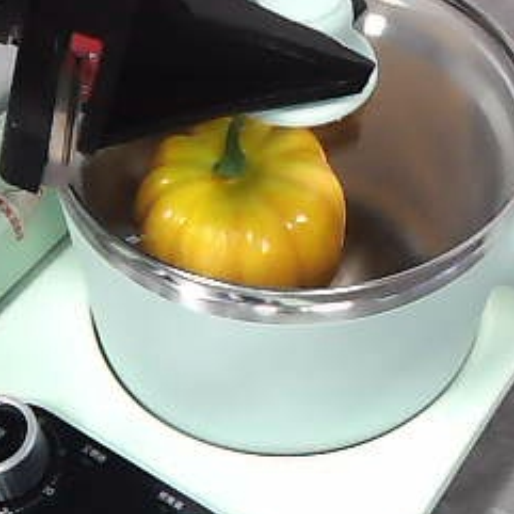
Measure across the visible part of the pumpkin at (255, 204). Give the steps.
True size: about 7.7 cm
Edges: (143, 183), (346, 221)
Size in pixels = sqrt((346 - 143)^2 + (221 - 183)^2) = 207 px
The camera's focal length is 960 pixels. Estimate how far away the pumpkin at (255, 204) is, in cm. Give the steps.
Distance = focal length * true size / size in pixels = 960 * 7.7 / 207 = 35.7 cm
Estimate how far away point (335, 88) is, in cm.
28.4
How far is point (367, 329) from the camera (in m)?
0.29
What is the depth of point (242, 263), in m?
0.34
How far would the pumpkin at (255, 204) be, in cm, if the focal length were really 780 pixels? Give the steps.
Distance = focal length * true size / size in pixels = 780 * 7.7 / 207 = 29.0 cm
